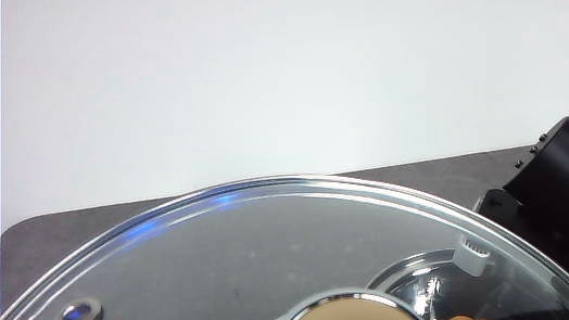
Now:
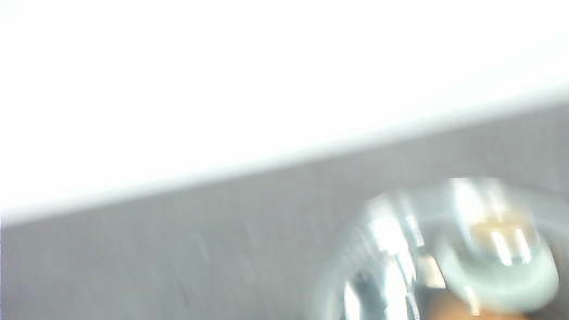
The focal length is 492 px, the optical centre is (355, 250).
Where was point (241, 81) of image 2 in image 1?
[299, 115]
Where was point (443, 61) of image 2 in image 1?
[477, 108]
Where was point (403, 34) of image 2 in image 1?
[443, 83]
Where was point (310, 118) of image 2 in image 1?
[354, 149]
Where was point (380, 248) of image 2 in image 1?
[415, 276]
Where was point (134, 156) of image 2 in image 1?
[200, 171]
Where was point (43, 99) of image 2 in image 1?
[132, 118]
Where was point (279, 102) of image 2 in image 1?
[329, 134]
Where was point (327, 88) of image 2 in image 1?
[372, 125]
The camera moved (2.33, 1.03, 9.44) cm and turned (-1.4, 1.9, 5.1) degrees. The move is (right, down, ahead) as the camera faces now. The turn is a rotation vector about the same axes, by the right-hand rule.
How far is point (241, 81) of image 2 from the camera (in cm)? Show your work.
Same point in image 1: (299, 115)
Lens distortion: small
Without the rotation = (299, 115) rotated by (1.4, -1.9, -5.1) degrees = (269, 108)
Shift in x = 269 - 241 = 28 px
Pixels from centre = 269 - 355 = -86 px
Depth = (focal length · move right - pixels from centre · move ahead) / shift = (492 · 2.33 - (-86) · 9.44) / 28 = (1146.36 - (-811.84)) / 28 = 1958.2 / 28 = 69.9 cm
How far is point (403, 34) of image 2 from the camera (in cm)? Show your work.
Same point in image 1: (443, 83)
Lens distortion: small
Without the rotation = (443, 83) rotated by (1.4, -1.9, -5.1) degrees = (411, 64)
Shift in y = 64 - 34 = 30 px
Pixels from centre = 64 - 250 = -186 px
Depth = (focal length · move down - pixels from centre · move ahead) / shift = (492 · 1.03 - (-186) · 9.44) / 30 = (506.76 - (-1755.84)) / 30 = 2262.6 / 30 = 75.4 cm
